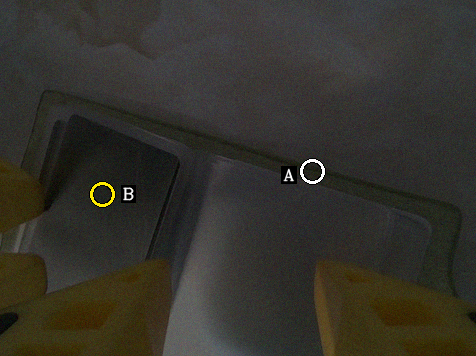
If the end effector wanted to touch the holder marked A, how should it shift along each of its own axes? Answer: 0.023 m to the right, 0.014 m up and 0.032 m forward to get there.
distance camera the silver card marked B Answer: Close to 0.139 m.
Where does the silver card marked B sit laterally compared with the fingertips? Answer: Approximately 0.055 m to the left.
